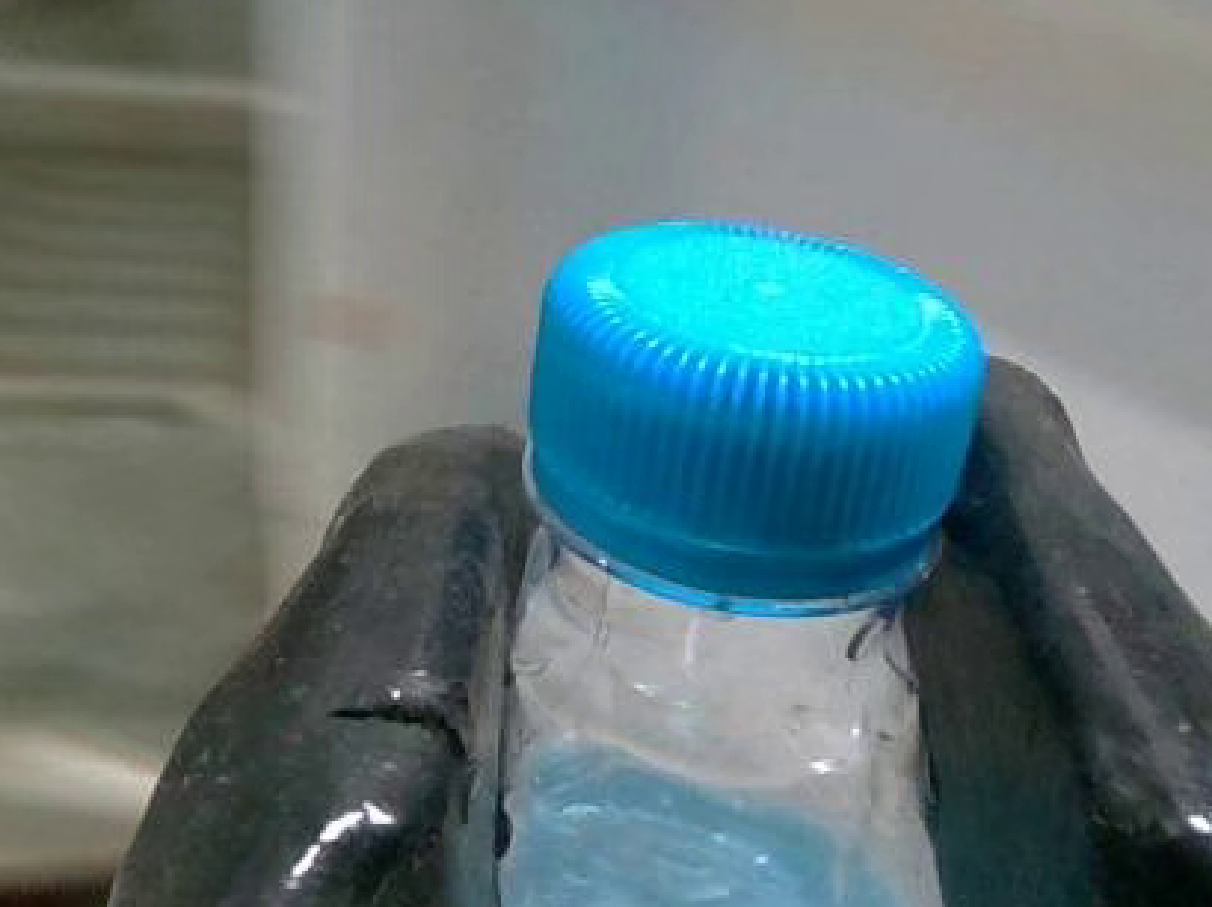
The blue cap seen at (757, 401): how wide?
~2.8 cm
